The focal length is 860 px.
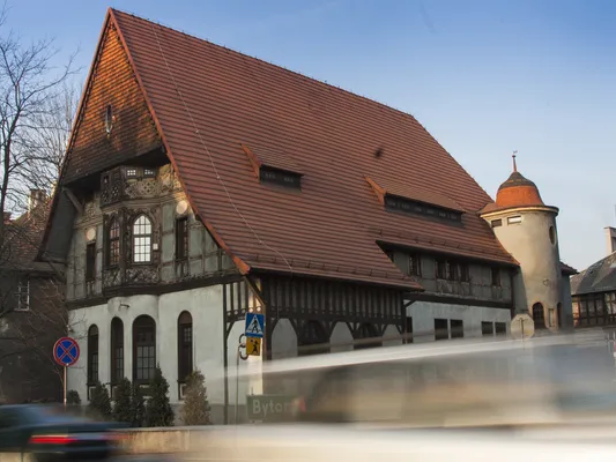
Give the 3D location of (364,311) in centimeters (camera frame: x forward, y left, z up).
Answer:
(2743, -180, -255)

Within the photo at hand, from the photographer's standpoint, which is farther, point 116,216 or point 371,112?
point 371,112

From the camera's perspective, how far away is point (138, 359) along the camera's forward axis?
89.3 feet

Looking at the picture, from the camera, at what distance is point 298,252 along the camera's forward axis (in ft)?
84.1

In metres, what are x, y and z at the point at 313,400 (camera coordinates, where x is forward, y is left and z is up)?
(7.18, -0.05, -1.41)

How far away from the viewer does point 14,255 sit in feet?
100

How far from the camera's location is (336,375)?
7136 millimetres

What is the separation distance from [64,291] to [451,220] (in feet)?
55.3

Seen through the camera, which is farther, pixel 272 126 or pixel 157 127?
pixel 272 126

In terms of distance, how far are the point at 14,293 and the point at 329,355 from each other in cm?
2674

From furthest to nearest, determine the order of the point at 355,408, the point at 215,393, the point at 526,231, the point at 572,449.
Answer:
1. the point at 526,231
2. the point at 215,393
3. the point at 355,408
4. the point at 572,449

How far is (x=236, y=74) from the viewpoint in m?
32.2

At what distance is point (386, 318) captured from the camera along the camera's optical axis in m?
28.1

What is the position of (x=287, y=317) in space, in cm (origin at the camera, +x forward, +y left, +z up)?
(2482, 60, -247)

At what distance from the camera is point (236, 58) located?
33.3 meters

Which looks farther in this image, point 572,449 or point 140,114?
point 140,114

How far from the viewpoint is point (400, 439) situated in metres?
6.03

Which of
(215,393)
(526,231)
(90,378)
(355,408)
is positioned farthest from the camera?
(526,231)

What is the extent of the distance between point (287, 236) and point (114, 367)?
7.38 meters

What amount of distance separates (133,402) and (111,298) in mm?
3585

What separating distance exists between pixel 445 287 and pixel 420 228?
2.44 metres

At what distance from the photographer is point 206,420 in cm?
2393

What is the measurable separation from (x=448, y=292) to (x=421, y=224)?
2783mm
